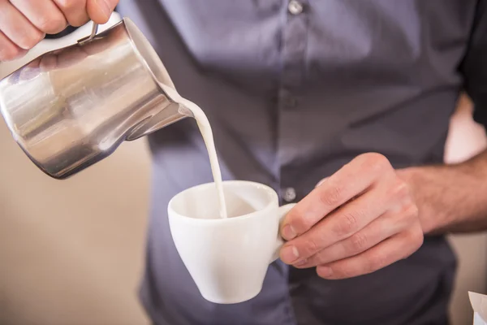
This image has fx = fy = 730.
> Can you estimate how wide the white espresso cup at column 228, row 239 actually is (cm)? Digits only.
7.8
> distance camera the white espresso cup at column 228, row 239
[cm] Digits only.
45.2
